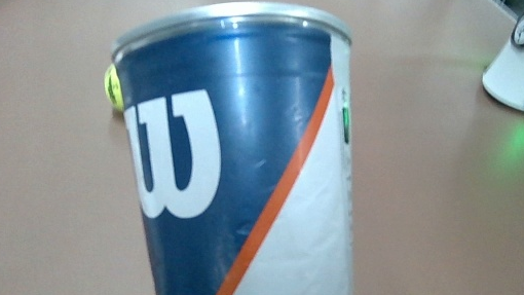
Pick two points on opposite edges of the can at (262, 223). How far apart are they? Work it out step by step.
Actual size ≈ 5.8 cm
Edges: (144, 225), (351, 223)
Size in the image = √((351 - 144)² + (225 - 223)²) = 207 px
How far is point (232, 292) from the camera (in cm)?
10.1
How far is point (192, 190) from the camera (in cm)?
9.9
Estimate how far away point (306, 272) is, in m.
0.104
